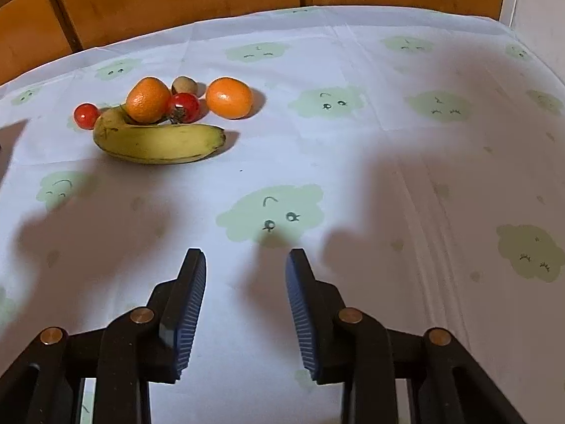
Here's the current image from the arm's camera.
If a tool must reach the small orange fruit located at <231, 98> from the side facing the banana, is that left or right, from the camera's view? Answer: left
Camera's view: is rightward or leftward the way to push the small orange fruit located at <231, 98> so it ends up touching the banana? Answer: leftward
